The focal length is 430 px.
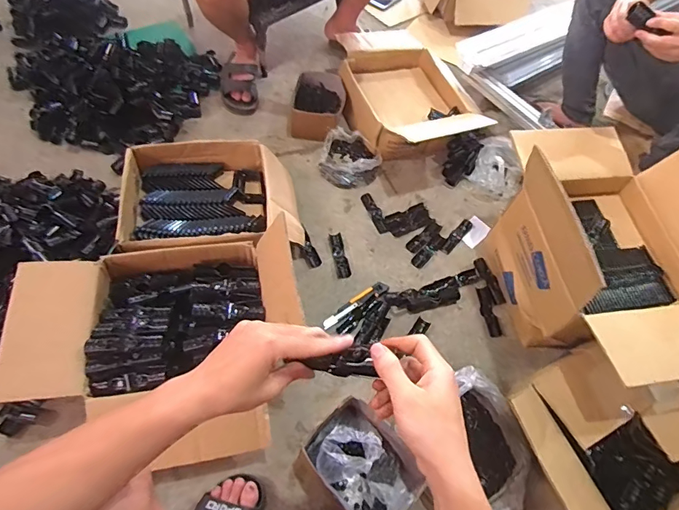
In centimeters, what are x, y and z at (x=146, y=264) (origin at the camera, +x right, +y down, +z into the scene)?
(-40.5, 1.9, 91.2)

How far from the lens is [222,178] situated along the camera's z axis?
3.669ft

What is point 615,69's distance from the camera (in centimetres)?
122.6

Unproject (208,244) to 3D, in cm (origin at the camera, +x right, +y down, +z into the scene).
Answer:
(-28.4, -2.3, 94.4)

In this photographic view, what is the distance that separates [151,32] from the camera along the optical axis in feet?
4.641

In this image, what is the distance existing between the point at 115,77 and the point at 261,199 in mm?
536

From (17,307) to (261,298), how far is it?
41.9 centimetres

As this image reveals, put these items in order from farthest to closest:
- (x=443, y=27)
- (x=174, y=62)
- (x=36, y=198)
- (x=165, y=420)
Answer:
(x=443, y=27) → (x=174, y=62) → (x=36, y=198) → (x=165, y=420)

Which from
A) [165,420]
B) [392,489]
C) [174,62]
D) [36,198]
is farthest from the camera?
[174,62]

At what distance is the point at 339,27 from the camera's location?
147.6cm

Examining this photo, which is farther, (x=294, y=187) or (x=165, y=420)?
(x=294, y=187)

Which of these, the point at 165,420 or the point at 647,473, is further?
the point at 647,473

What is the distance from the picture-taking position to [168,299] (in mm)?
916

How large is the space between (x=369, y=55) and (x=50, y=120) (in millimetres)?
931

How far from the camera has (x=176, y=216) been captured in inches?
40.85

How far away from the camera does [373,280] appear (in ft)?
3.512

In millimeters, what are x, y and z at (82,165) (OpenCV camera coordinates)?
(-688, -239, 1163)

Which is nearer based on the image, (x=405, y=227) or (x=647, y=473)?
(x=647, y=473)

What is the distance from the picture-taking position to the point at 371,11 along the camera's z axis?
67.75 inches

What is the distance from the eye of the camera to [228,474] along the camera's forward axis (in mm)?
823

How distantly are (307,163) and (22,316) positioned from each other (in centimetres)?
76.3

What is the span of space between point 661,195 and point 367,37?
95.8cm

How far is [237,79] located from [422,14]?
0.842m
